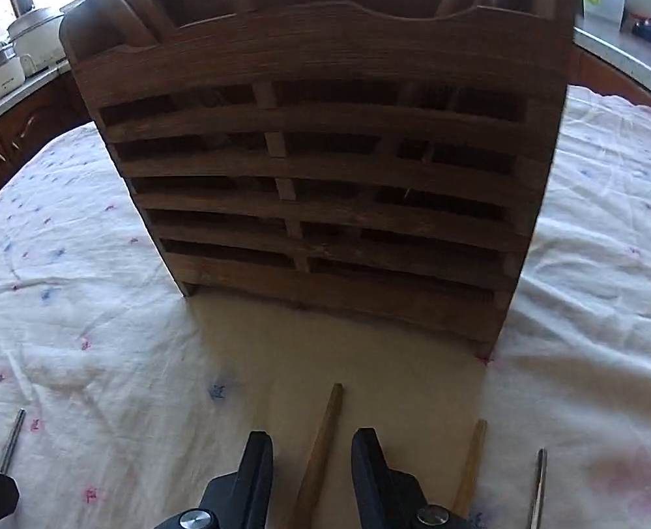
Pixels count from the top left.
Given the spot at pixel 469,167 and the spot at pixel 554,247, return the one closer to the camera.
A: the spot at pixel 554,247
B: the spot at pixel 469,167
-> B
What's the extra depth of the spot at pixel 136,329 beyond the spot at pixel 481,334?
A: 0.4 inches
B: 1.3 inches
C: 0.7 inches
-> B
What's the depth to the spot at pixel 569,126?
A: 11.3 inches
B: 22.3 inches
C: 5.8 inches
-> A
